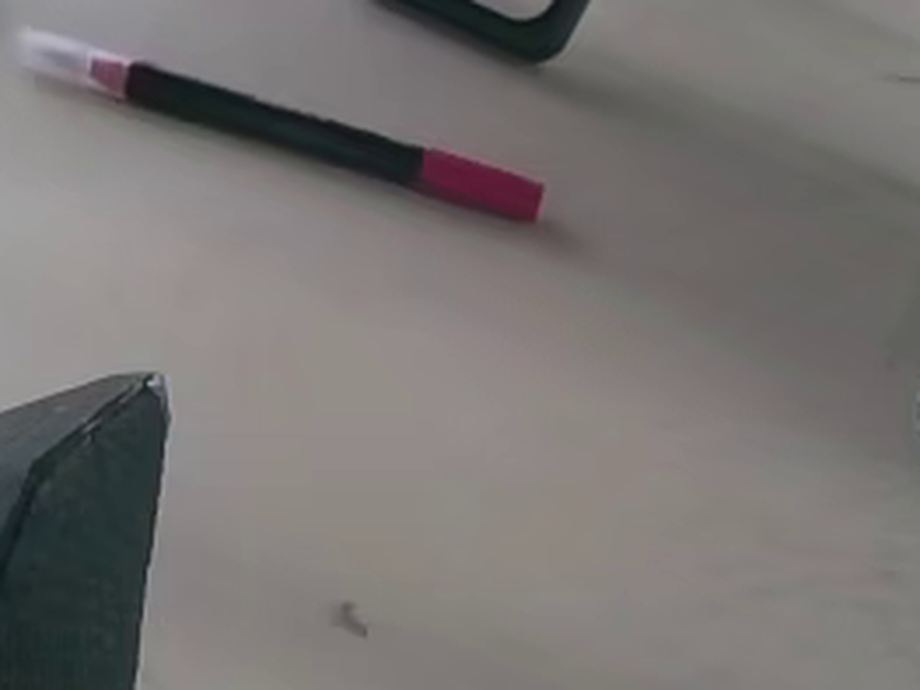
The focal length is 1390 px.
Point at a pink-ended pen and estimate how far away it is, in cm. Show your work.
Location: (442, 173)
Edges: (27, 48), (539, 204)
Apparent size = sqrt((539 - 27)**2 + (204 - 48)**2) = 535 px
Actual size ~ 14.3 cm
Distance = focal length * actual size / apparent size = 1390 * 14.3 / 535 = 37.2 cm
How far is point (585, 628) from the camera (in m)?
0.258
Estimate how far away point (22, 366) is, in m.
0.285
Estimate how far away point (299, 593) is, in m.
0.253
